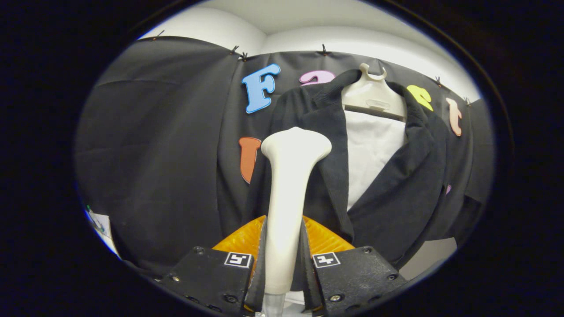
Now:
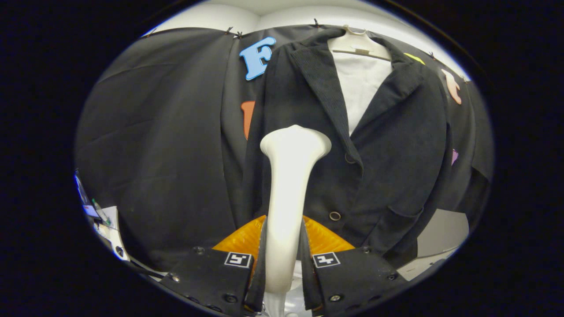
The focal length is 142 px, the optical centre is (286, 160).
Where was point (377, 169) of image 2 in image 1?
[366, 239]
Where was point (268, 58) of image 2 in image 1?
[270, 90]
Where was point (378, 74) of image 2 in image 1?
[389, 144]
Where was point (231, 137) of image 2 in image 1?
[227, 172]
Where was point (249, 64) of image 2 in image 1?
[250, 95]
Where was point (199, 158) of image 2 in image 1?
[193, 189]
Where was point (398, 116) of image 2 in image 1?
[398, 192]
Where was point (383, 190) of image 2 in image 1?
hidden
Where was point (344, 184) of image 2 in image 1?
hidden
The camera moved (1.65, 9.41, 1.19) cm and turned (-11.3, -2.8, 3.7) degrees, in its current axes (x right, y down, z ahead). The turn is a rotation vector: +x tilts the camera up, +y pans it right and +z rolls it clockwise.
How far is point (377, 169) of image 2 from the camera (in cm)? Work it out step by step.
Same point in image 1: (366, 239)
Lens distortion: too large to triangulate
Depth by eye ~ 18.6 cm
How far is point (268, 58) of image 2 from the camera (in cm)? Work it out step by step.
Same point in image 1: (270, 90)
Lens distortion: too large to triangulate
Depth by eye ~ 60.0 cm
